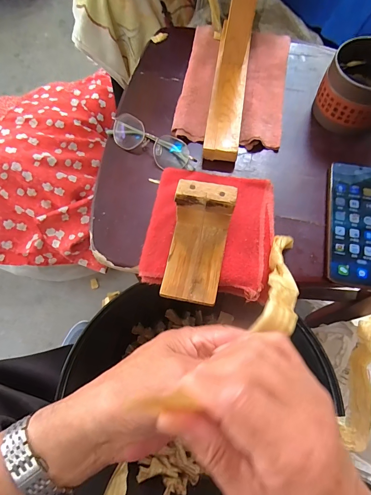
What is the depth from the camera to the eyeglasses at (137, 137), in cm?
41.8
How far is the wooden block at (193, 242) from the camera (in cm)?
32.0
